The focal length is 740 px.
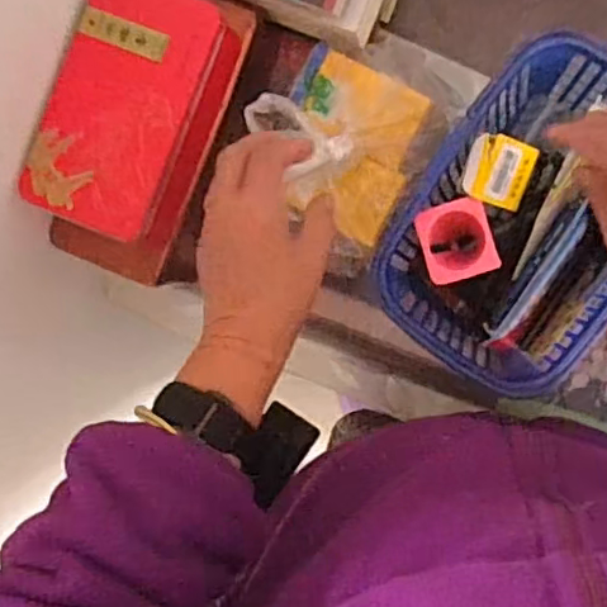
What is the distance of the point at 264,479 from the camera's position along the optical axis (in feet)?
1.355

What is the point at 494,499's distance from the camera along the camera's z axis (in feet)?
1.111

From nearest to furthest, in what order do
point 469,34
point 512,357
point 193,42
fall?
point 193,42
point 512,357
point 469,34

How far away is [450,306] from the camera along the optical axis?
583 mm

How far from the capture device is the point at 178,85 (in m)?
0.505

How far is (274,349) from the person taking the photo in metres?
0.401

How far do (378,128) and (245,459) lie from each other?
10.59 inches

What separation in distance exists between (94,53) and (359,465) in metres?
0.326

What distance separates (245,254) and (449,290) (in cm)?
22.5

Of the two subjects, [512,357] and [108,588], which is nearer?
[108,588]

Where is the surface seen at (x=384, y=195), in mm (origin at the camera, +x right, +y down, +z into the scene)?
(59, -78, 543)

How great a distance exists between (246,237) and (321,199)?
74 millimetres

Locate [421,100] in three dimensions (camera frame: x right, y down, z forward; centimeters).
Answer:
(8.4, -14.4, 53.1)

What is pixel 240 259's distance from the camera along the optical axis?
0.411m

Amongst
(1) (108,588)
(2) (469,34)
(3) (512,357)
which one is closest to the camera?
(1) (108,588)

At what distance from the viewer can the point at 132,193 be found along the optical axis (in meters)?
0.513

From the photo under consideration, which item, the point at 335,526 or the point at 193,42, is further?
the point at 193,42

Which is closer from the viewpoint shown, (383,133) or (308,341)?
(383,133)

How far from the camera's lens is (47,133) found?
20.40 inches

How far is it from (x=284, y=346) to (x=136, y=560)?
0.445 ft

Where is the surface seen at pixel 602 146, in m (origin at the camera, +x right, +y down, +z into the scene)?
(0.164, -0.086, 0.402)

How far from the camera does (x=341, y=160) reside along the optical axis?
52.1 centimetres

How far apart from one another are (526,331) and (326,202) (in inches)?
8.08
